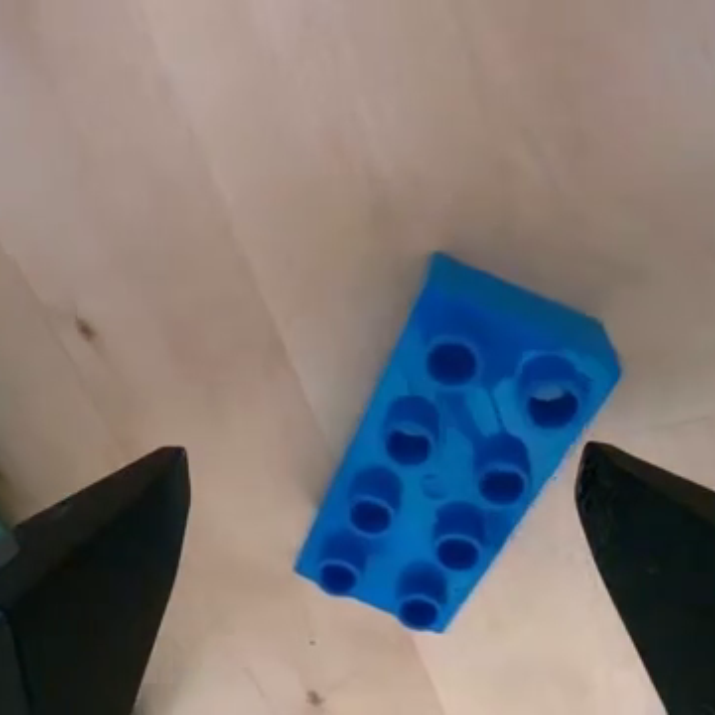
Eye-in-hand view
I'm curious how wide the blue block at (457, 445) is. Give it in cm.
Roughly 3.4cm.
